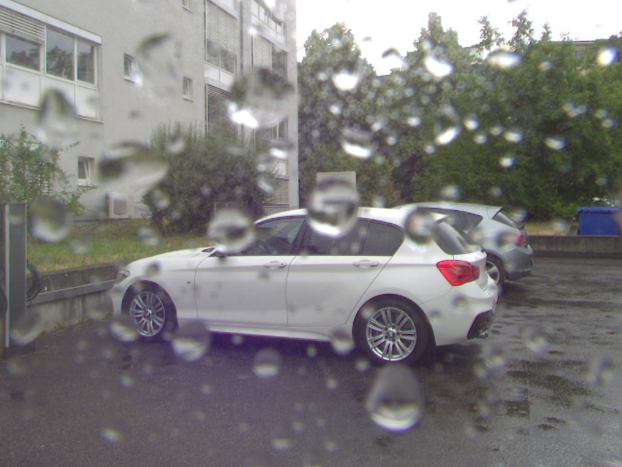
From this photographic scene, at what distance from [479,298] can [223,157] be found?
28.3 feet

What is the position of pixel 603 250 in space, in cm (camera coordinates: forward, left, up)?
(1452, -688, -37)

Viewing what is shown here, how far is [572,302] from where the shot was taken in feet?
31.6

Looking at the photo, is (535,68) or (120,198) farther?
(535,68)

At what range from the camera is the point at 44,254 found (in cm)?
887

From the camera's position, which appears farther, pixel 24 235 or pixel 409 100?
pixel 409 100

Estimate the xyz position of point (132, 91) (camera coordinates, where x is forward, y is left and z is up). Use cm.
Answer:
(1747, 532, 405)

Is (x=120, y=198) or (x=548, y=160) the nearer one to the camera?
(x=120, y=198)

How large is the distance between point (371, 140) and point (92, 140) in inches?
1092

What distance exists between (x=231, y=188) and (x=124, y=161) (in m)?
5.34

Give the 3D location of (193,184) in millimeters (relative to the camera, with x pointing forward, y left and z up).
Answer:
(12677, 2520, 1013)

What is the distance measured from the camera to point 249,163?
13742 mm

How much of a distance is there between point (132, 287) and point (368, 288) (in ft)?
9.00

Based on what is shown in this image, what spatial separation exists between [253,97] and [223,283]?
20.9 metres

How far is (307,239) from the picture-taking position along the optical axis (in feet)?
19.5

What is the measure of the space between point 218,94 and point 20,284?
18.2 metres

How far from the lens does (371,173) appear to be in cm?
2590

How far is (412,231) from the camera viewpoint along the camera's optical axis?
572cm

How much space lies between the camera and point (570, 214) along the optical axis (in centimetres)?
2205

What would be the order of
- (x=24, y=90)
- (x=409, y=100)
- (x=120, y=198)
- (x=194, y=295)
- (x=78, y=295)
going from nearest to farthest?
1. (x=194, y=295)
2. (x=78, y=295)
3. (x=24, y=90)
4. (x=120, y=198)
5. (x=409, y=100)

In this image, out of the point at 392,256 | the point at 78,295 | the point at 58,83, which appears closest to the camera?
the point at 392,256

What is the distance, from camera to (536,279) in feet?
39.7

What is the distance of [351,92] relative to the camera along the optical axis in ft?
129
